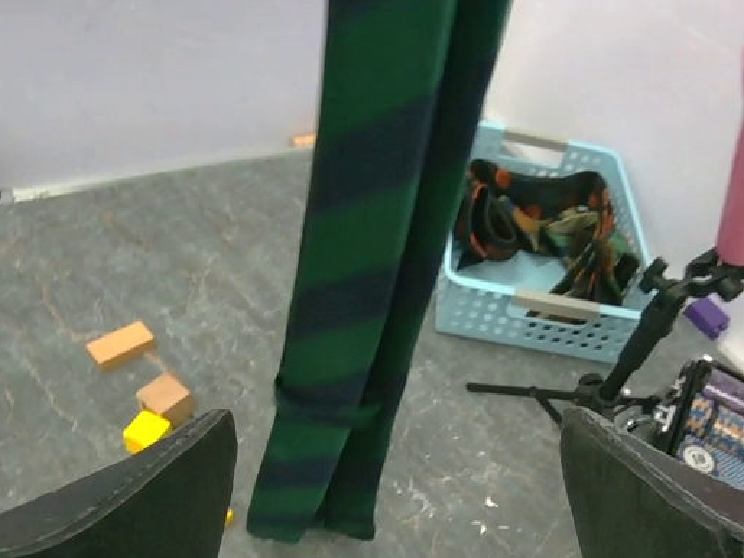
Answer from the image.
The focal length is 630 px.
<question>lateral offset of the blue basket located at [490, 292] from the end effector's fingertips. Measure in centimeters. Digits only. Count left as positive.</question>
<answer>-7.8</answer>
<question>gap between jaw tips and the yellow block located at [149, 425] in centimeters? Digits only.</question>
<answer>37.7</answer>
<question>depth from camera for the blue basket
Measure in centimeters. Digits only.</question>
<answer>55.7</answer>
